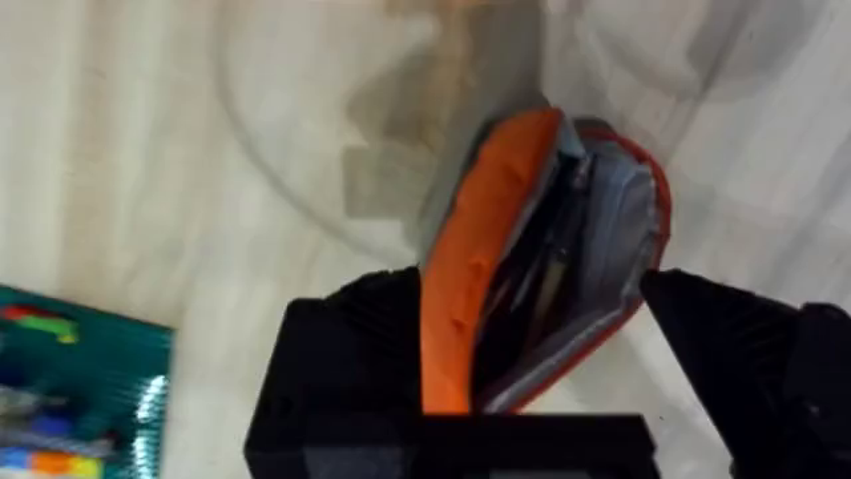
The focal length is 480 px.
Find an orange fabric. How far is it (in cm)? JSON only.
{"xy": [500, 180], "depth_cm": 24.3}
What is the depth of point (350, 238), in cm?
32.9
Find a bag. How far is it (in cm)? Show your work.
Location: (553, 234)
Endpoints: (438, 234), (628, 317)
Size in pixels = sqrt((628 - 438)**2 + (317 - 234)**2) = 207 px
Physical size ~ 11.3 cm
Distance = focal length * physical size / size in pixels = 480 * 11.3 / 207 = 26.2 cm
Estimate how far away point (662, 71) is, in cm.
28.9
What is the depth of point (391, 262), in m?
0.334
